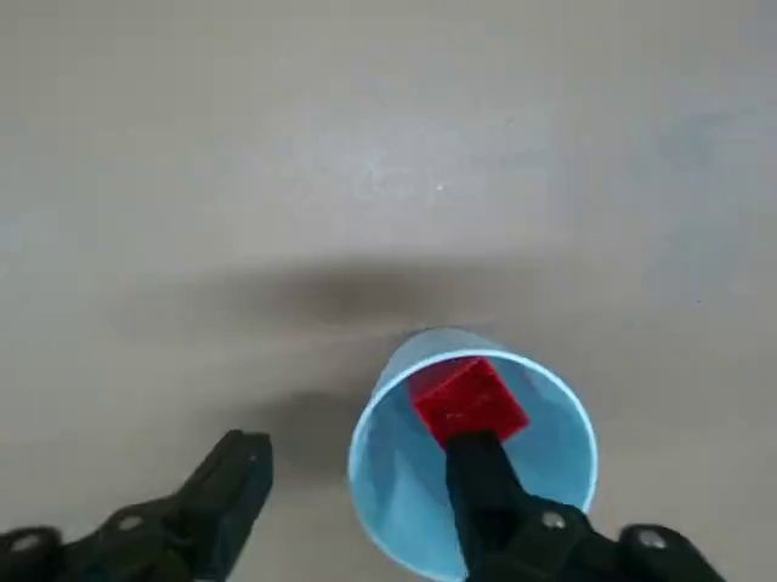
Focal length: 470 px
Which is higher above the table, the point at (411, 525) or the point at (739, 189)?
point at (411, 525)
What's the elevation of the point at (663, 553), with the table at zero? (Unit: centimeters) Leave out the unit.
13.8
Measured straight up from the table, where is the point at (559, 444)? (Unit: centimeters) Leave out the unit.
6.5
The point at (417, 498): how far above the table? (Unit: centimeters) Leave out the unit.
5.4
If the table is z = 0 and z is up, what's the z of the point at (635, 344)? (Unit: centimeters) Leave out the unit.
0.0
